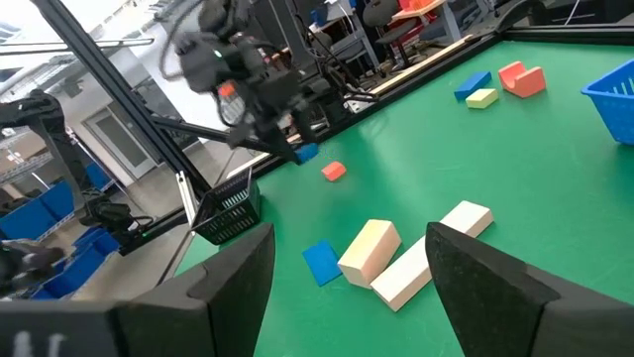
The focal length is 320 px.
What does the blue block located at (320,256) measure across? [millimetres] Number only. 32
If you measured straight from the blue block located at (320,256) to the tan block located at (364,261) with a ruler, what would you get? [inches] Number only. 2.7
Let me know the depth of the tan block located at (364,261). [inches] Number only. 11.2
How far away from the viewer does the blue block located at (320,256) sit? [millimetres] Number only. 342
